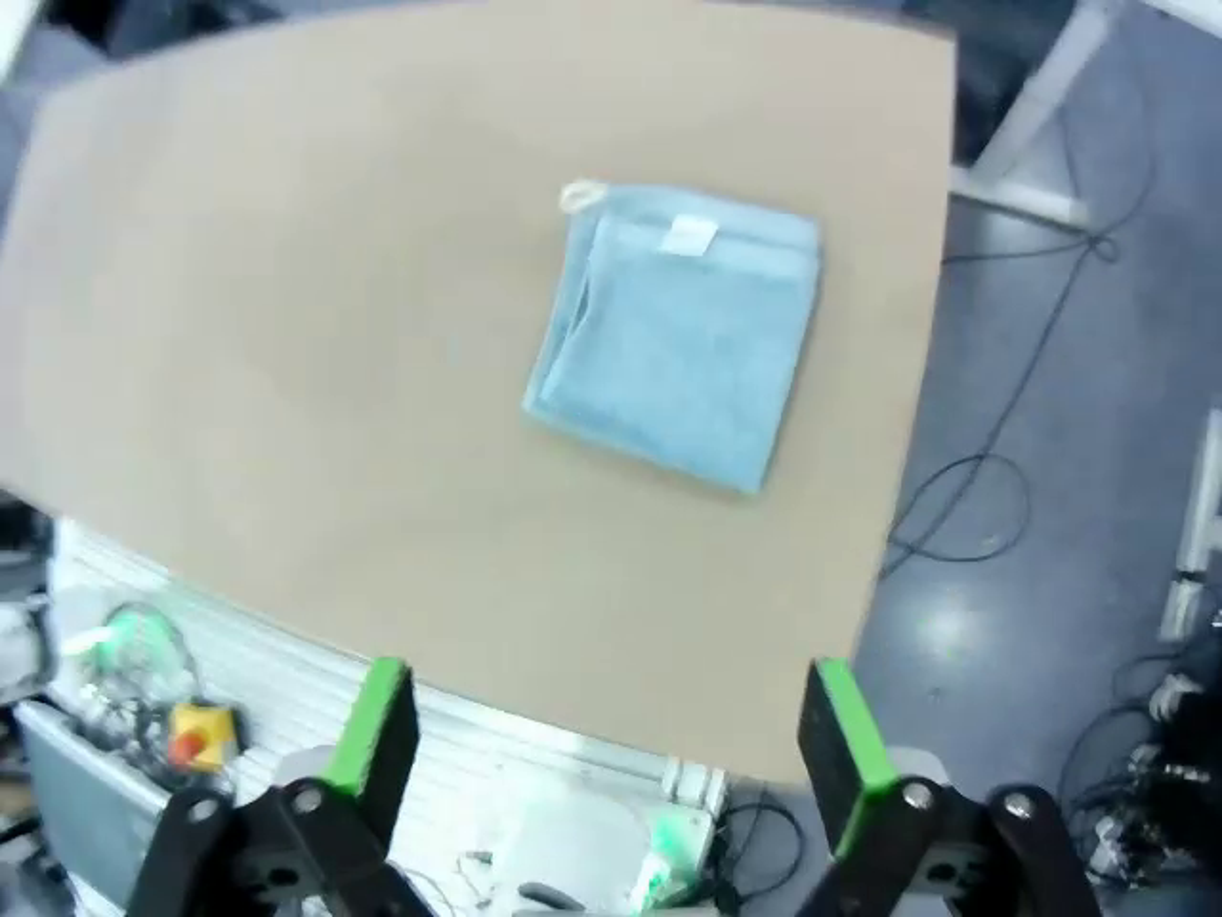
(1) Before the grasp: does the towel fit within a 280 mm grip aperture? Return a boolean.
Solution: True
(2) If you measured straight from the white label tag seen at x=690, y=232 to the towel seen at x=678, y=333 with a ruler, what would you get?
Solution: ~74 mm
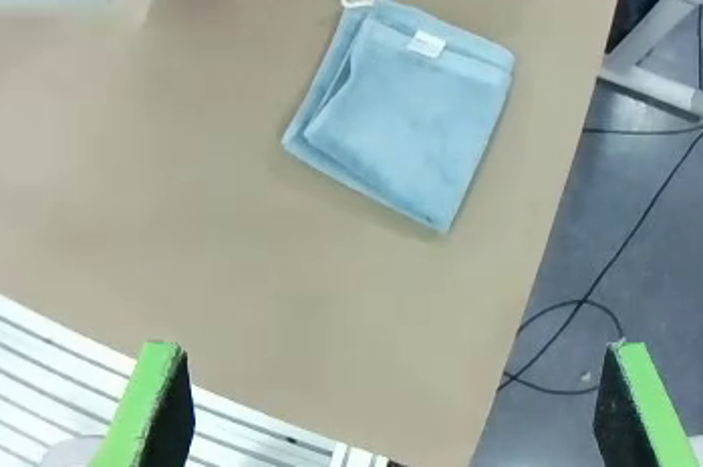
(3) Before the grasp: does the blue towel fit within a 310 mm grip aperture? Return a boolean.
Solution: True
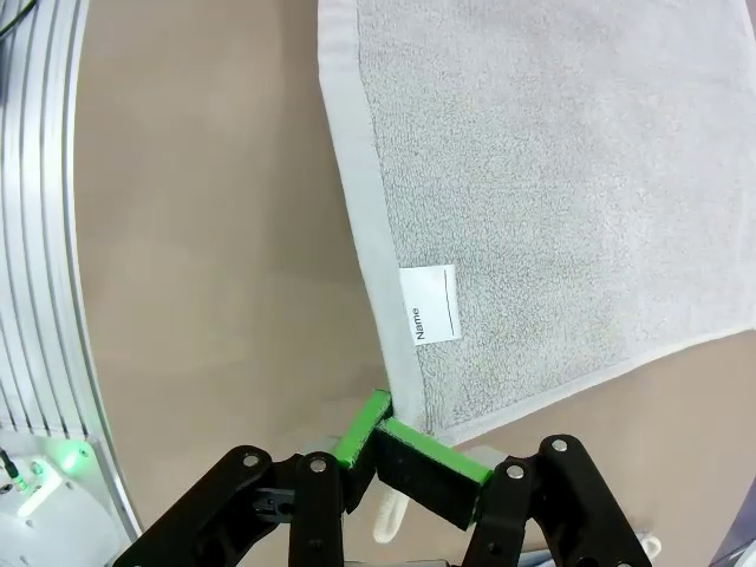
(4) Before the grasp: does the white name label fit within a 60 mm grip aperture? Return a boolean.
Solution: True
